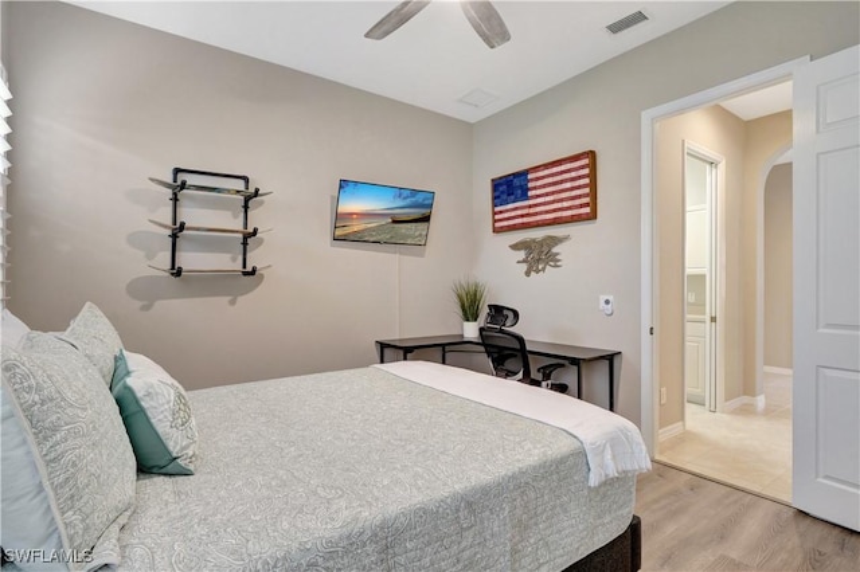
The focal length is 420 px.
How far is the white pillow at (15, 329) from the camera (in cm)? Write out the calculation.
Edge pixels: (2, 310), (28, 332)
Real size ≈ 11.4 cm
Apparent size = √((28 - 2)² + (332 - 310)²) = 34 px
Depth = focal length × real size / apparent size = 420 × 11.4 / 34 = 140.8 cm
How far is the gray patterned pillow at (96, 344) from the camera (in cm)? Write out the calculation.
Edge pixels: (63, 331), (111, 382)
Real size ≈ 23.4 cm
Apparent size = √((111 - 63)² + (382 - 331)²) = 70 px
Depth = focal length × real size / apparent size = 420 × 23.4 / 70 = 140.4 cm
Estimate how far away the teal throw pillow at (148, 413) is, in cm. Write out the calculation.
Edge pixels: (133, 352), (177, 475)
Real size ≈ 35.8 cm
Apparent size = √((177 - 133)² + (475 - 352)²) = 131 px
Depth = focal length × real size / apparent size = 420 × 35.8 / 131 = 114.8 cm
